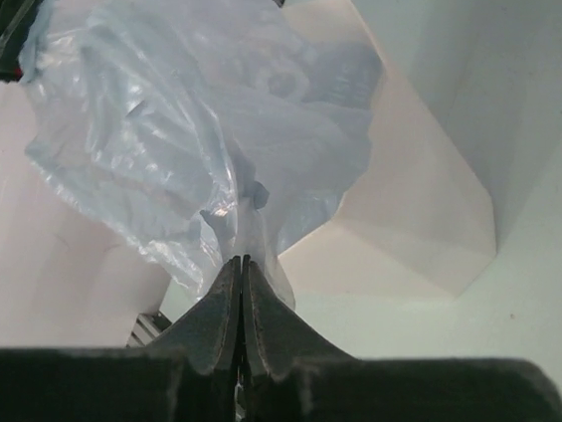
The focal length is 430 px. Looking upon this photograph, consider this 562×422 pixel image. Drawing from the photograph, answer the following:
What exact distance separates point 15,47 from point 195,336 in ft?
1.020

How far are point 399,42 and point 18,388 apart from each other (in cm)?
68.3

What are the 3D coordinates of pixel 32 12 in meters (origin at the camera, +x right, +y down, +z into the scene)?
(-0.178, -0.142, 0.294)

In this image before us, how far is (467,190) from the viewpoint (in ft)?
1.298

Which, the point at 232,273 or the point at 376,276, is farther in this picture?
the point at 376,276

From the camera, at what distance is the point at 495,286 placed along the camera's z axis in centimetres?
44.9

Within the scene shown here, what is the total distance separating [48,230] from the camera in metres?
0.720

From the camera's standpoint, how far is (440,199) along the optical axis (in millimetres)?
354

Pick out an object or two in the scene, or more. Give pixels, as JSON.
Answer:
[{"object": "bin", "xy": [406, 201]}, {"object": "bag", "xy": [159, 130]}]

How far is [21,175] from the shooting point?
0.675 meters

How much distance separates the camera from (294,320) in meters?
0.094

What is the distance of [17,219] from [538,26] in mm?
784

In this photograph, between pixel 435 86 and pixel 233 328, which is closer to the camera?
pixel 233 328

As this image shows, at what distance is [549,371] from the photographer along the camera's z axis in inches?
15.61

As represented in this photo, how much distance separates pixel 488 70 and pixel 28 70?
49.0cm

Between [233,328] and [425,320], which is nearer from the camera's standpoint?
[233,328]

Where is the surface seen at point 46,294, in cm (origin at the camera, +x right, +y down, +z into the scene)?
(-42.7, 15.1, 74.2)

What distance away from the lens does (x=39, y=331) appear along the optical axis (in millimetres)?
747
